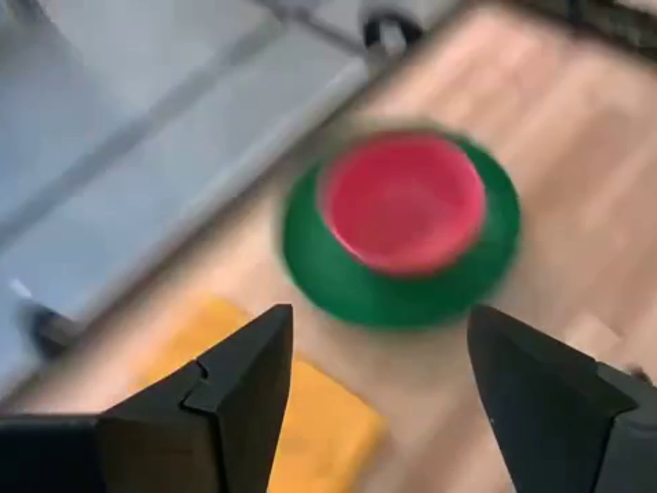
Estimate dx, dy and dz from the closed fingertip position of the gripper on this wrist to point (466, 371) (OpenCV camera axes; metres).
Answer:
(0.110, 0.094, 0.286)

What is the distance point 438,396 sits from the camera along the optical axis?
1.275 ft

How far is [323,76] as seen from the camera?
6.559ft

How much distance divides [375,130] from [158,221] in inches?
56.40

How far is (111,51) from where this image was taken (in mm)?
2373

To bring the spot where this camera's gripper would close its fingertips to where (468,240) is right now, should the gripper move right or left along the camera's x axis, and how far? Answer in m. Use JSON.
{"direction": "right", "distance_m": 0.109}

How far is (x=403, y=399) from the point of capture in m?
0.39

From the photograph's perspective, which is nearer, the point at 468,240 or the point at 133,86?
the point at 468,240

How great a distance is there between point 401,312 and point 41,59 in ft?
9.11

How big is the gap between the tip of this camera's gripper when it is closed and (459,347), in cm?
32.6

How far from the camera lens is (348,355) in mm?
424

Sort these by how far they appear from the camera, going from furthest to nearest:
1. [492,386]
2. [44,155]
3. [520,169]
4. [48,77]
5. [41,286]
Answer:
[48,77], [44,155], [41,286], [520,169], [492,386]

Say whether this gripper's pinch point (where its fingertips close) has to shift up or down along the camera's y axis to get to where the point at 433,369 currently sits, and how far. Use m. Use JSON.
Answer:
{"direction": "down", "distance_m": 0.093}

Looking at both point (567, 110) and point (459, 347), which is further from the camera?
point (567, 110)

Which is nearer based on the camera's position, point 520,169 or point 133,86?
point 520,169

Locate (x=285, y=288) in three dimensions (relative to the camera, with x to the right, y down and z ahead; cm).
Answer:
(-4.4, 4.4, 47.0)

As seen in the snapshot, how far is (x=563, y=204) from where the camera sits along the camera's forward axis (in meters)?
0.46

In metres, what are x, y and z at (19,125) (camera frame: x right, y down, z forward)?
(-1.484, -0.583, 2.195)

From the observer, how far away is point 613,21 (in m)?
0.55

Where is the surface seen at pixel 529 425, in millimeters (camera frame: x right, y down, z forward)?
(36, 32, 77)

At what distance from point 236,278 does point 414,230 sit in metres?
0.20

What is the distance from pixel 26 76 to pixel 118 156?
0.90 metres

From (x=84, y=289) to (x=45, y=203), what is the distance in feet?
1.65

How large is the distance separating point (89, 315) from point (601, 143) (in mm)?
595

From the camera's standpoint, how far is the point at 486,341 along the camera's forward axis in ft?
0.31

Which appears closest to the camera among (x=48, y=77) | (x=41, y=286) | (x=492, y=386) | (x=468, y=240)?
(x=492, y=386)

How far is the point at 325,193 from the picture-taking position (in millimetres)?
434
